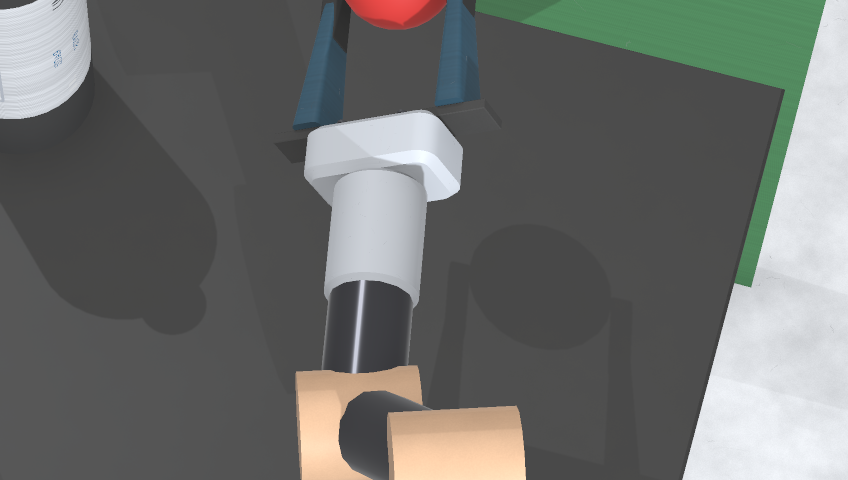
viewer distance to the spot at [751, 129]: 1.93 metres.
measured distance the spot at [486, 78] to the spot at [240, 411]: 0.26 metres.
camera depth of the spot at [626, 103]: 1.94 metres.
distance camera to the spot at [240, 411]: 1.83 metres.
the spot at [486, 78] depth (from camera): 1.94 metres.
the spot at [626, 103]–the spot at [614, 356] distance: 0.17 metres.
sensor-to-spot at [413, 356] distance: 1.85 metres.
